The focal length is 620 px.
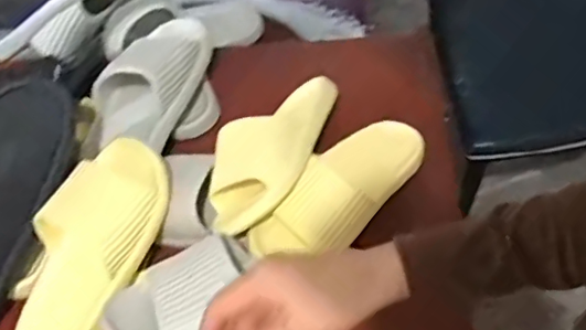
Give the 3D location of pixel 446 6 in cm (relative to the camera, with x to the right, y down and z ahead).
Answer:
(41.0, -42.3, 163.5)

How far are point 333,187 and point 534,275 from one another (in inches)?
9.77

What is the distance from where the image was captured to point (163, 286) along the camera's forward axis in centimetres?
57.7

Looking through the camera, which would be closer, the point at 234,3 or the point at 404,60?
the point at 404,60

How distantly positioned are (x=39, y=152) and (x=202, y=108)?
0.203 m

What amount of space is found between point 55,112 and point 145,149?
97 mm

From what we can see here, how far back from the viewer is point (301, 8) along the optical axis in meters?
0.990

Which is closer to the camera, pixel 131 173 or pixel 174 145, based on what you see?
pixel 131 173

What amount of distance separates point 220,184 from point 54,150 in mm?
179

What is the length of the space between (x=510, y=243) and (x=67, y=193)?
1.462 ft

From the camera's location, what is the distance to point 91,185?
25.67 inches

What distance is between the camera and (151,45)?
0.800m

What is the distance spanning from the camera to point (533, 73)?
1594 millimetres

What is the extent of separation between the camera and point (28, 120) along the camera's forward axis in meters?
0.665

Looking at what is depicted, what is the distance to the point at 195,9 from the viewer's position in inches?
41.19

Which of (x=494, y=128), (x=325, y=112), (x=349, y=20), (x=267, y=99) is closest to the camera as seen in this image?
(x=325, y=112)

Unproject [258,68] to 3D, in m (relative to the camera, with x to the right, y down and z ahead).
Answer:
(-0.045, -0.127, 0.832)

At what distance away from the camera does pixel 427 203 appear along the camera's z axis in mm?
699

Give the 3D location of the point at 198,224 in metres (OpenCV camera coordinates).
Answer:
(-0.100, 0.064, 0.663)

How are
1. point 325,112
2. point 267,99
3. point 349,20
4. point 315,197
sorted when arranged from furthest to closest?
point 349,20
point 267,99
point 325,112
point 315,197

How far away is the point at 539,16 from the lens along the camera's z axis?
1.416 m

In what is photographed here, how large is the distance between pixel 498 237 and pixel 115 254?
1.303ft

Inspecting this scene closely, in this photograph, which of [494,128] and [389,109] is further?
[494,128]
